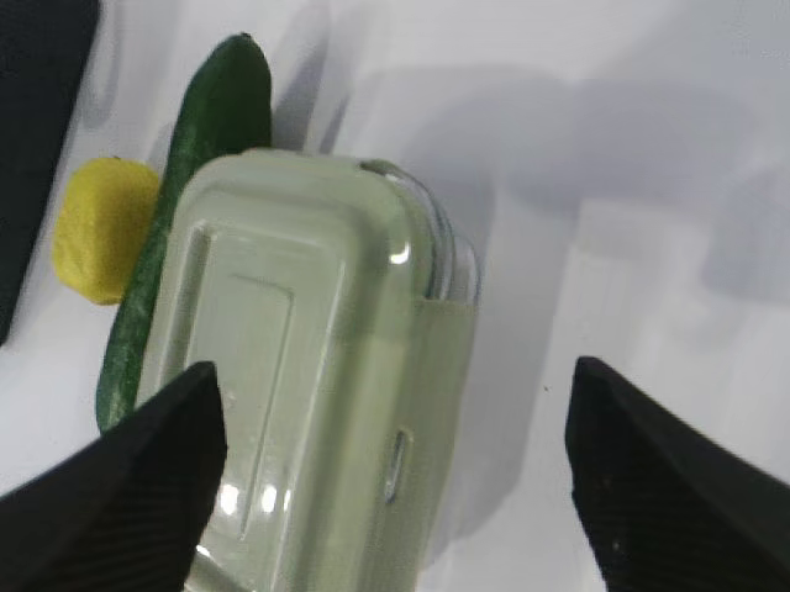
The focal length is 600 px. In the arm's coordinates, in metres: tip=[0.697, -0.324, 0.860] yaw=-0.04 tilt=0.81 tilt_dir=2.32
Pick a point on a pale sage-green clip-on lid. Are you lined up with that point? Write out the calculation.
Pale sage-green clip-on lid: at (305, 264)
Where the gripper would land if lowered vertically: (529, 380)
Offset right in the picture ≈ -0.035 m
Offset up in the picture ≈ 0.032 m
Picture right, in the arm's axes = (cos(yaw), sin(yaw)) = (cos(-0.04), sin(-0.04)) = (0.999, -0.040)
Picture up, in the arm's axes = (-sin(yaw), cos(yaw)) = (0.040, 0.999)
Move = offset right × picture right + offset up × picture up = -0.035 × (0.999, -0.040) + 0.032 × (0.040, 0.999) = (-0.034, 0.033) m
Goal = tip + move = (0.697, -0.324) + (-0.034, 0.033) = (0.663, -0.291) m
Length of the move = √((-0.034)² + 0.033²) = 0.047 m
Lined up (within 0.02 m)? 0.047 ≥ 0.02, so no
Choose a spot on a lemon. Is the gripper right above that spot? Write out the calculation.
Lemon: at (105, 216)
Where the gripper would land if lowered vertically: (529, 380)
Offset right in the picture ≈ -0.186 m
Offset up in the picture ≈ 0.068 m
Picture right, in the arm's axes = (cos(yaw), sin(yaw)) = (cos(-0.04), sin(-0.04)) = (0.999, -0.040)
Picture up, in the arm's axes = (-sin(yaw), cos(yaw)) = (0.040, 0.999)
Move = offset right × picture right + offset up × picture up = -0.186 × (0.999, -0.040) + 0.068 × (0.040, 0.999) = (-0.183, 0.075) m
Goal = tip + move = (0.697, -0.324) + (-0.183, 0.075) = (0.514, -0.249) m
Length of the move = √((-0.183)² + 0.075²) = 0.198 m
Lined up (within 0.02 m)? 0.198 ≥ 0.02, so no
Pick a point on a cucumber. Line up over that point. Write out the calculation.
Cucumber: at (226, 107)
Where the gripper would land if lowered vertically: (529, 380)
Offset right in the picture ≈ -0.107 m
Offset up in the picture ≈ 0.099 m
Picture right, in the arm's axes = (cos(yaw), sin(yaw)) = (cos(-0.04), sin(-0.04)) = (0.999, -0.040)
Picture up, in the arm's axes = (-sin(yaw), cos(yaw)) = (0.040, 0.999)
Move = offset right × picture right + offset up × picture up = -0.107 × (0.999, -0.040) + 0.099 × (0.040, 0.999) = (-0.103, 0.103) m
Goal = tip + move = (0.697, -0.324) + (-0.103, 0.103) = (0.594, -0.221) m
Length of the move = √((-0.103)² + 0.103²) = 0.146 m
Lined up already (within 0.02 m)? 0.146 ≥ 0.02, so no
